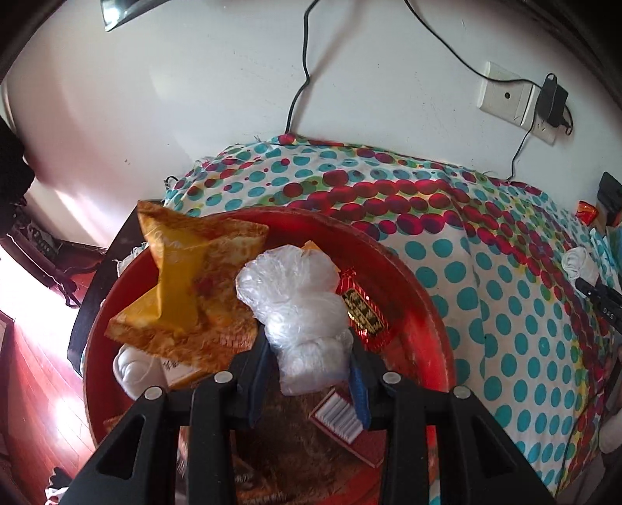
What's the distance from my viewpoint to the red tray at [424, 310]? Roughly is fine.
0.16 meters

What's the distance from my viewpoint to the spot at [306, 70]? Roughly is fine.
0.25 meters

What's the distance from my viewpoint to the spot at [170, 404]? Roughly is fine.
0.06 meters

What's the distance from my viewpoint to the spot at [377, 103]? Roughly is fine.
0.28 meters

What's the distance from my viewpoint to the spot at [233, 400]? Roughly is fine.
0.07 meters

